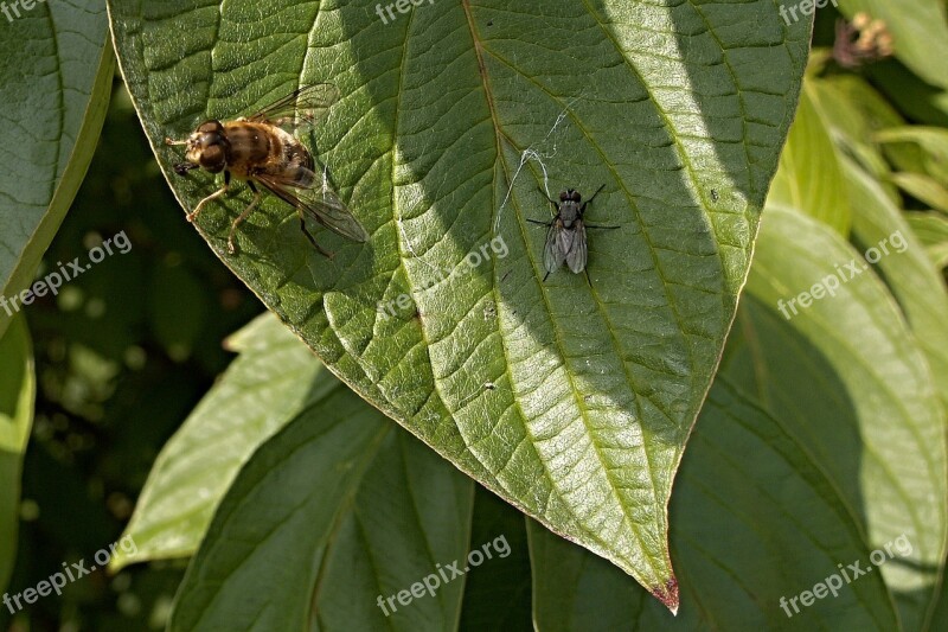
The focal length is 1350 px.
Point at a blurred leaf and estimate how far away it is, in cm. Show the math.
Pixel: (729, 543)
Edges: (537, 586), (850, 515)
Size in pixels = √((850 - 537)² + (586 - 515)²) = 321 px
Actual size ≈ 3.2 cm
Depth = focal length · actual size / size in pixels = 1350 · 3.2 / 321 = 13.5 cm
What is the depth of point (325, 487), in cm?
13.7
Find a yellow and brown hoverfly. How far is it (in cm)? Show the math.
Pixel: (271, 161)
Edges: (198, 126), (366, 235)
Size in pixels = √((366 - 198)² + (235 - 126)²) = 200 px
Actual size ≈ 1.5 cm
Depth = focal length · actual size / size in pixels = 1350 · 1.5 / 200 = 10.1 cm
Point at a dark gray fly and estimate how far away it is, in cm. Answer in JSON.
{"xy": [567, 232], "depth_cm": 9.6}
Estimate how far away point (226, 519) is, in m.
0.132
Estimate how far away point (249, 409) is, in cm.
15.7
